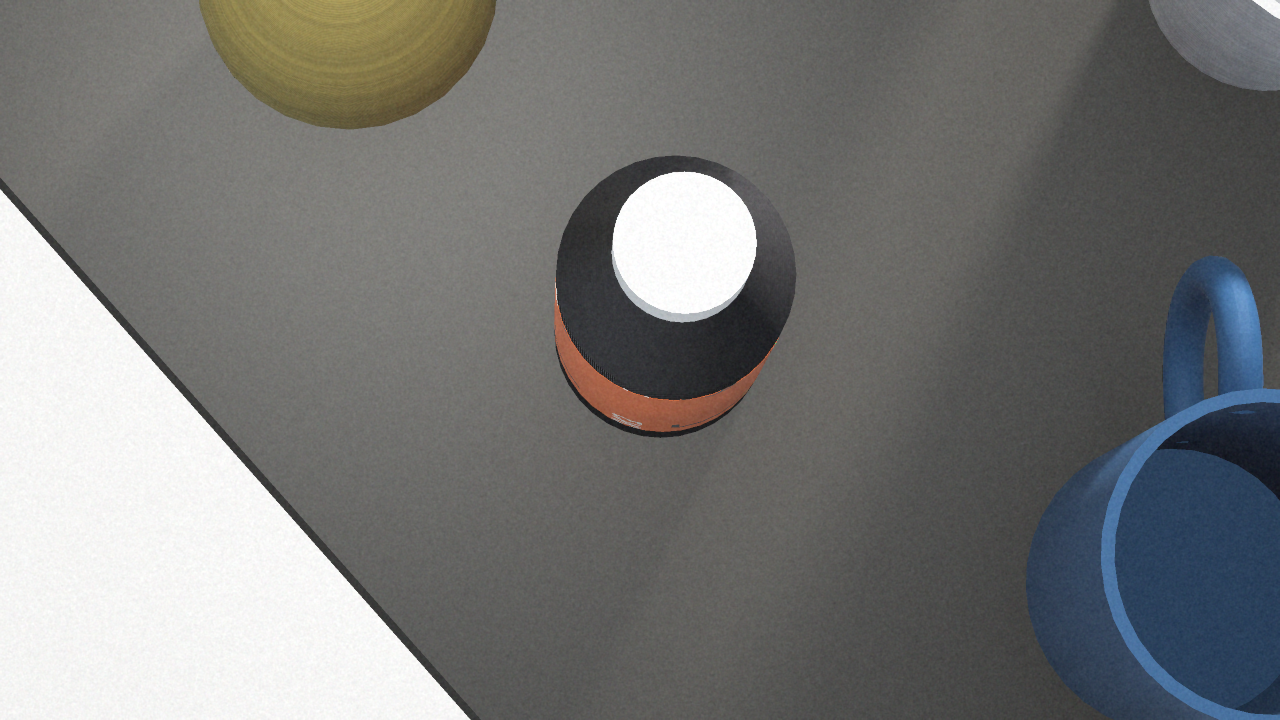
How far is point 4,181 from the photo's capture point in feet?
2.569

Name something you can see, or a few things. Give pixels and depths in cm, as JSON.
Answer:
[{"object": "mug", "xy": [1175, 535], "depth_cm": 77.6}]

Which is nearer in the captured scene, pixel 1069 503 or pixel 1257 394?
pixel 1257 394

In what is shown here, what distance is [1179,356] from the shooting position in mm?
754

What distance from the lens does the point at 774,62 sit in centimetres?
79.3

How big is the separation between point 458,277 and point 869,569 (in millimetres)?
127

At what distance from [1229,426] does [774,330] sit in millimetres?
118

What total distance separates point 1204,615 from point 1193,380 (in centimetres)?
6.2

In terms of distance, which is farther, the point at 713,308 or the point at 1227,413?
the point at 1227,413

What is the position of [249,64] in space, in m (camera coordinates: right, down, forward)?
(-0.093, -0.070, 0.737)

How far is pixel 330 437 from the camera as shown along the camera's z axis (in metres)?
0.777

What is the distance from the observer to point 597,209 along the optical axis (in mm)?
681

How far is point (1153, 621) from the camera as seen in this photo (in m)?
0.774

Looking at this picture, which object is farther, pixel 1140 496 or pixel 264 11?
pixel 1140 496

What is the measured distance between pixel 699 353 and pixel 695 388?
1.3cm

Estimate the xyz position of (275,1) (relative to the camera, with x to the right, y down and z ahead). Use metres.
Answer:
(-0.085, -0.083, 0.723)

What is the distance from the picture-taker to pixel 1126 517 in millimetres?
777

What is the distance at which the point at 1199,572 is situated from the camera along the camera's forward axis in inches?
30.53
